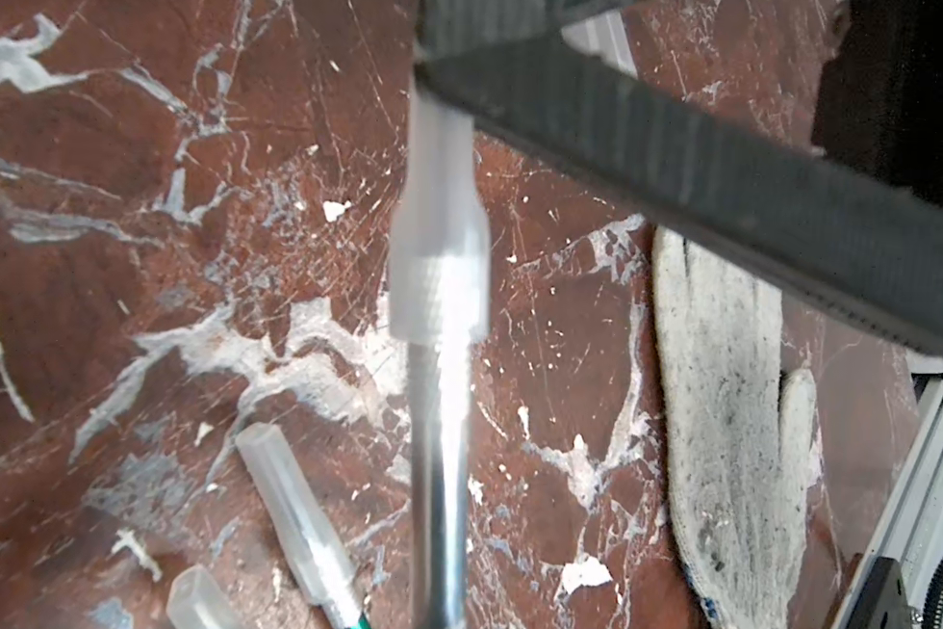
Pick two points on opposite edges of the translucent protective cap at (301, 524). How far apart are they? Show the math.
Physical size ≈ 5.1 cm
Endpoints: (254, 425), (350, 626)
Size in the image = √((350 - 254)² + (626 - 425)²) = 223 px
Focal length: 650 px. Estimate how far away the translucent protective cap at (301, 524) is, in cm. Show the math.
Depth = focal length × physical size / size in the image = 650 × 5.1 / 223 = 14.9 cm
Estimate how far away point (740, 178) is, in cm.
6.4
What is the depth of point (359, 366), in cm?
17.0
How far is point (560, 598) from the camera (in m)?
0.215
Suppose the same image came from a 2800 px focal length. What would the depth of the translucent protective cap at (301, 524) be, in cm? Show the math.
Depth = focal length × physical size / size in the image = 2800 × 5.1 / 223 = 64.0 cm
